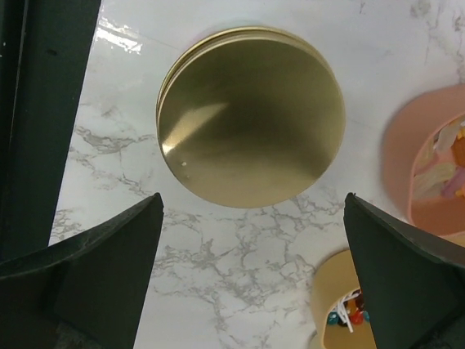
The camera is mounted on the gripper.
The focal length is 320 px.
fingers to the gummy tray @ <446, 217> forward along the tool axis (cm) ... 4.2
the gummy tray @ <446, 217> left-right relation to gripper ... right
